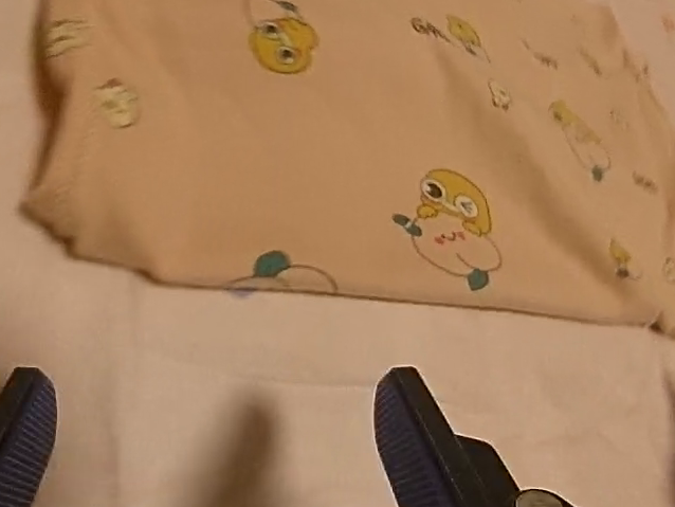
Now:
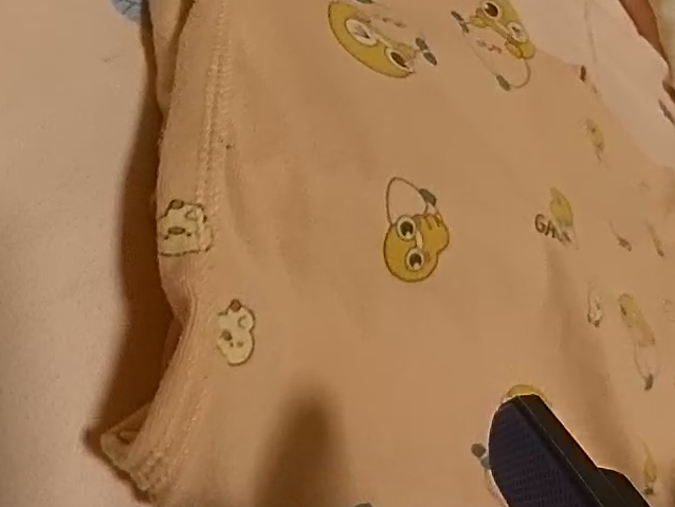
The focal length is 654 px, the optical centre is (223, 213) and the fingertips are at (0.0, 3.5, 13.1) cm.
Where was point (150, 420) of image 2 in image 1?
[49, 167]
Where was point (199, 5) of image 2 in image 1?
out of view
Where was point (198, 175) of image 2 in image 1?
[75, 4]
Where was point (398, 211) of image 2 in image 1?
[259, 17]
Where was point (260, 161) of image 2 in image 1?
out of view
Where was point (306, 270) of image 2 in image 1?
[180, 67]
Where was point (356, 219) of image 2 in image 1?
[220, 27]
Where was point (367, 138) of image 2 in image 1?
out of view
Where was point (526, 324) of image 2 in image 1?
[429, 117]
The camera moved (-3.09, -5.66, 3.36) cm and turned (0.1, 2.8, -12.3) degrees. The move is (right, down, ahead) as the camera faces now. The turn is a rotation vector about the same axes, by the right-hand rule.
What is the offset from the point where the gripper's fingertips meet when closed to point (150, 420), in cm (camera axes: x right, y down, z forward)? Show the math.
Match in image 1: (49, 167)
Lens distortion: small
Corrected for the turn = (49, 167) rotated by (-0.1, -2.8, 12.3) degrees = (29, 128)
Shift in y = 128 - 420 = -292 px
Pixels from centre = 128 - 213 = -85 px
Depth = (focal length * move down - pixels from centre * move ahead) / shift = (654 * (-5.66) - (-85) * 3.36) / (-292) = (-3701.64 - (-285.6)) / (-292) = -3416.04 / (-292) = 11.7 cm
Right of the camera: about -1.4 cm
Down from the camera: about 3.9 cm
From the fingertips = (right, down, depth) - fingertips = (-1.4, 3.9, 11.7) - (0.0, 3.5, 13.1) = (-1.4, 0.4, -1.4) cm
Between the fingers? yes
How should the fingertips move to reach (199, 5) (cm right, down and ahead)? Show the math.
Match in image 1: out of view, so can't triangulate
Depth by eye: about 16.1 cm
Right of the camera: about -0.6 cm
Down from the camera: about -5.3 cm
From the fingertips = (right, down, depth) - fingertips = (-0.6, -5.3, 16.1) - (0.0, 3.5, 13.1) = (-0.6, -8.8, 3.0) cm
Between the fingers? no
